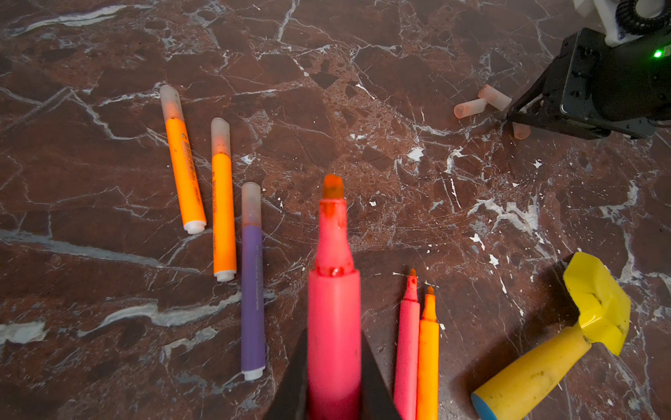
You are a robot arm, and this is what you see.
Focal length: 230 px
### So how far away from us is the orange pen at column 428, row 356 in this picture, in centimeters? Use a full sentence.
The orange pen at column 428, row 356 has a depth from the camera of 17.7 centimeters.

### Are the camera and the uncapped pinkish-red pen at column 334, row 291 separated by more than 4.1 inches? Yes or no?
No.

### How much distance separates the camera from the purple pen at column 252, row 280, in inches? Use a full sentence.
The purple pen at column 252, row 280 has a depth from the camera of 6.7 inches.

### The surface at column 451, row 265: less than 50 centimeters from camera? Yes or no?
Yes.

